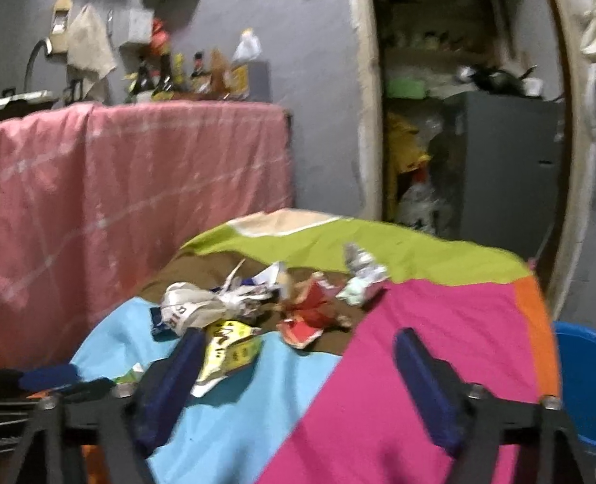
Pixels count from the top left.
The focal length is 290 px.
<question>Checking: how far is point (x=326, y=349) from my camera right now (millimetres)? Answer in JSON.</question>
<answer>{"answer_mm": 228}</answer>
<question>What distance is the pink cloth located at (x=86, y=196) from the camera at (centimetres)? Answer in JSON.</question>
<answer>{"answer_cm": 27.4}</answer>
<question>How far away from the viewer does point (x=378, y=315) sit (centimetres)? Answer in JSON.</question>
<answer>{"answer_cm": 26.8}</answer>
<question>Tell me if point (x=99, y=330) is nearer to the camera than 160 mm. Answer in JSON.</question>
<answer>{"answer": false}</answer>
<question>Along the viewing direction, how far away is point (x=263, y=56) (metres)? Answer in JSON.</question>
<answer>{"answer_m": 0.776}</answer>
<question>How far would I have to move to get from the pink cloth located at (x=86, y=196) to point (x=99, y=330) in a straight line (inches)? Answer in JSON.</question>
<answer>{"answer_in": 6.0}</answer>
